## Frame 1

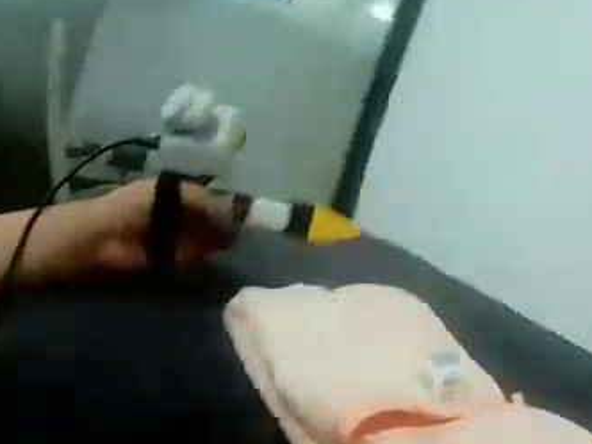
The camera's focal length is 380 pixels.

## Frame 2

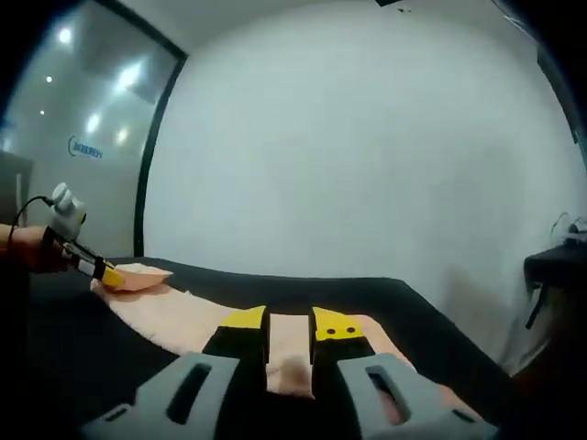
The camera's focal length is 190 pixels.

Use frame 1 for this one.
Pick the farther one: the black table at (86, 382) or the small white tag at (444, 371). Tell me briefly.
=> Looks like the small white tag.
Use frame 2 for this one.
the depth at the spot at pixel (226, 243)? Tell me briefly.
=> 70.8 cm or so.
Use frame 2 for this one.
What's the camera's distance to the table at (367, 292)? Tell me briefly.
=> Estimated at 39.8 cm.
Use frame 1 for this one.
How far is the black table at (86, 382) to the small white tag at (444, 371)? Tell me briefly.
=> Just about 21.6 cm.
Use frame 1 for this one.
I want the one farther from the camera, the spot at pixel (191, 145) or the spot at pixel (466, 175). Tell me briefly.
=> The spot at pixel (466, 175), I'd say.
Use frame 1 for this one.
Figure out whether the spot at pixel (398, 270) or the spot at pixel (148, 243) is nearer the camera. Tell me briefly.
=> The spot at pixel (148, 243).
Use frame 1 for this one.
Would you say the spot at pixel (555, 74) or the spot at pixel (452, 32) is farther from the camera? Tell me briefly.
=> That's the spot at pixel (452, 32).
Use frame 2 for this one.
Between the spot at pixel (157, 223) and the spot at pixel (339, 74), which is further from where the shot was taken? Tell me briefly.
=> Probably the spot at pixel (157, 223).
